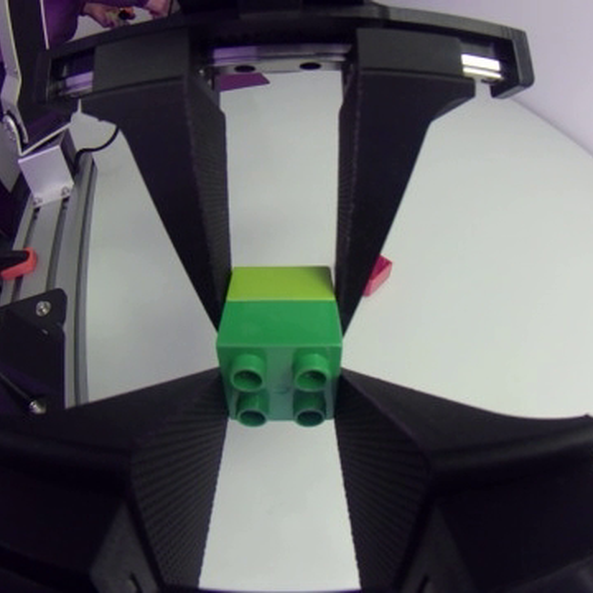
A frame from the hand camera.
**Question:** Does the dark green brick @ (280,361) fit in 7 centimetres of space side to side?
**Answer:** Yes

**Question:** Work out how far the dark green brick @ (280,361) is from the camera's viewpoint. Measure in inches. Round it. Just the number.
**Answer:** 4

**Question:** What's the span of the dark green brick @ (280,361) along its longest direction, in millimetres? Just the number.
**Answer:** 47

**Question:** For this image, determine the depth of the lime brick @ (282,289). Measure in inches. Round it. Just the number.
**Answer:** 4

